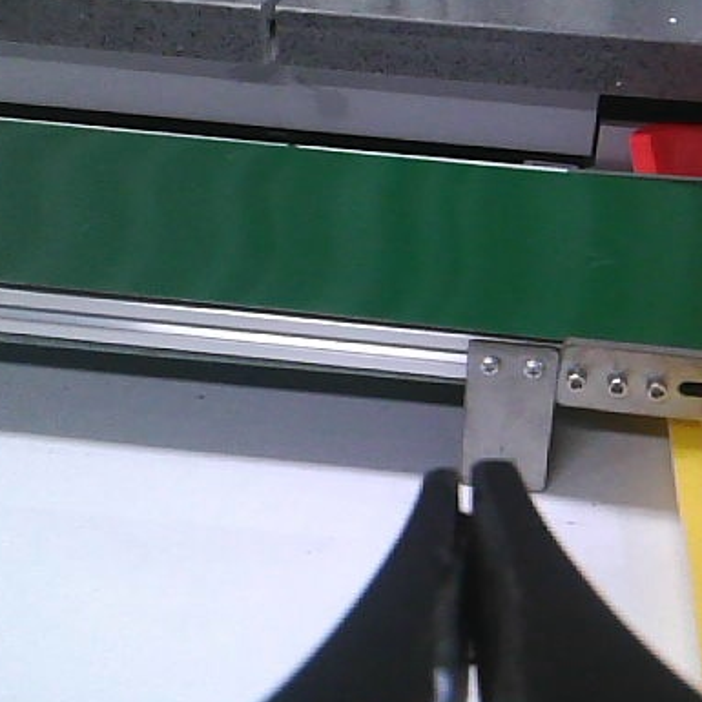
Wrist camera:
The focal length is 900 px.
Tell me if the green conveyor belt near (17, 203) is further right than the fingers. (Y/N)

N.

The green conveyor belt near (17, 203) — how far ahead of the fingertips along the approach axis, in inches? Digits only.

11.1

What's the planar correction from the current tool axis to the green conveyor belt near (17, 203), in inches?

7.8 left and 1.2 down

